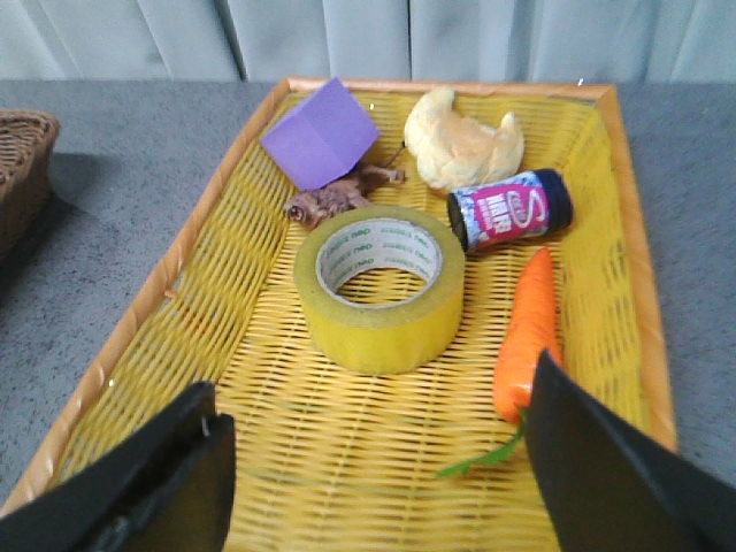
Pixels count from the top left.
1. Teleop here, how wide is the purple block so I can set the jaws? Report lengths in m. Roughly is fine.
Approx. 0.08 m.
2. What's the range from the camera to the tape? Report lengths in m. Roughly is fine.
Approx. 0.42 m.
3. When you look at this picture and think about how far things are from the camera, which would you say is nearer, the carrot or the small dark jar?
The carrot.
